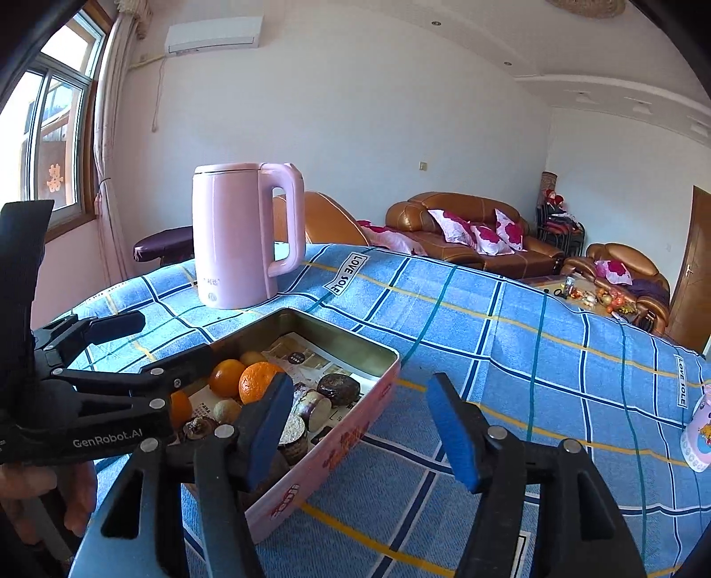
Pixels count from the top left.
* **Euclidean pixel <571, 302>–pixel <485, 227> (m):** 1.4
* **depth to pixel <485, 227> (m):** 2.4
* **pixel <571, 302> vs pixel <373, 84> closest:** pixel <571, 302>
* **pixel <480, 262> camera range (m):** 2.0
* **range to pixel <341, 349> (m):** 0.3
* **pixel <540, 307> range from camera (m):** 0.3
* **measured distance pixel <354, 503> to pixel <480, 262> (m):** 2.2
